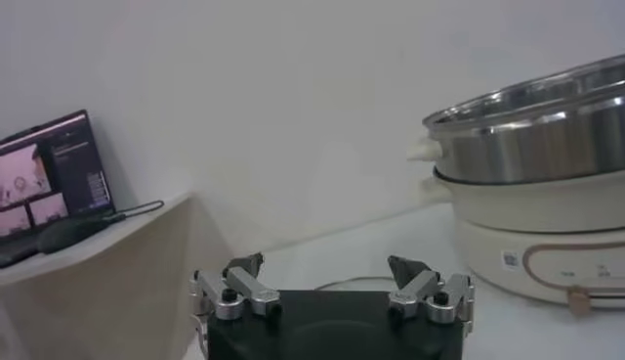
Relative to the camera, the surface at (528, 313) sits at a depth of 36 cm.
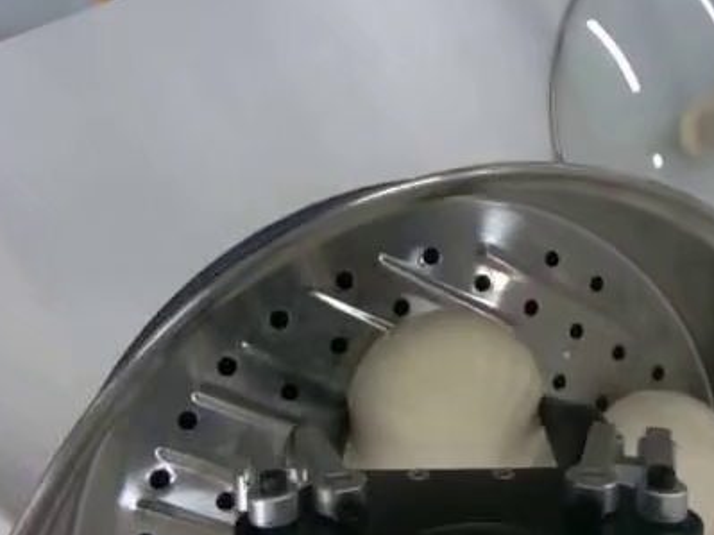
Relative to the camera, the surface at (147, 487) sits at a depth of 21 cm.
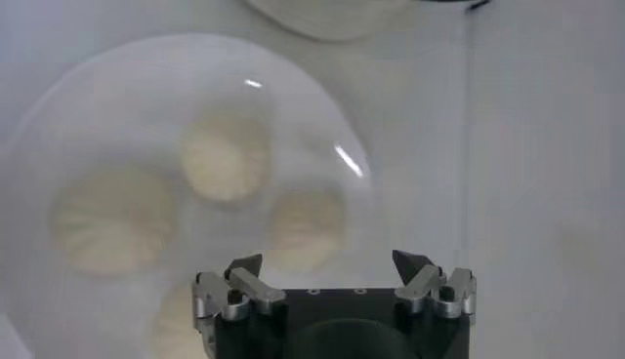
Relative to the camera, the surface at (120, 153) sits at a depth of 25 cm.
